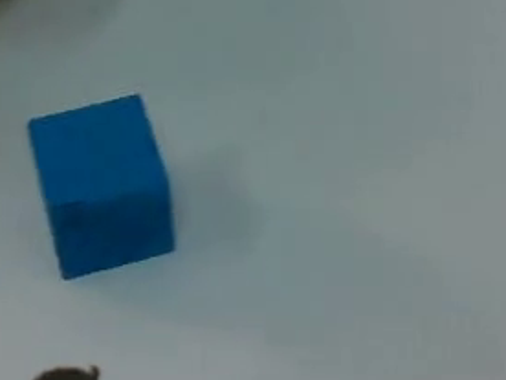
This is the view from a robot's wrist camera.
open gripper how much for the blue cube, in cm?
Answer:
4.8
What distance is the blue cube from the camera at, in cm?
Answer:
44.2
